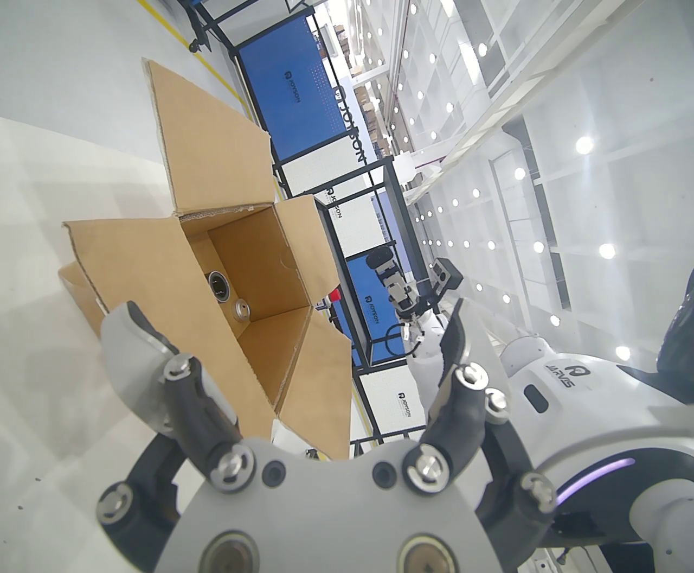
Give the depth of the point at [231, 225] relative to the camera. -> 52.6 cm.
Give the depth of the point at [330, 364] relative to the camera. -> 46.4 cm.
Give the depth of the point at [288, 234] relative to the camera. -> 52.8 cm.
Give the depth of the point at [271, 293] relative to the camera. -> 57.1 cm.
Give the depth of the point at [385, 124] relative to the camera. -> 555.6 cm.
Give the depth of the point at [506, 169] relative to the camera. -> 431.3 cm.
